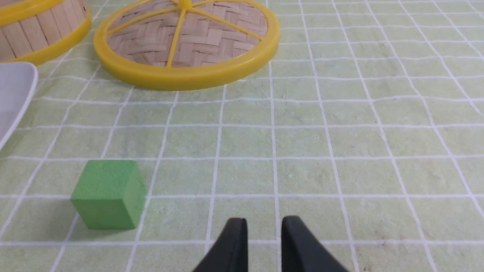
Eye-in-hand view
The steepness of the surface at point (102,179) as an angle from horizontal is 1°.
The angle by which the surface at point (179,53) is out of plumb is 74°.
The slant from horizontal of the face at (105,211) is 89°.
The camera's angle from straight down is 48°.
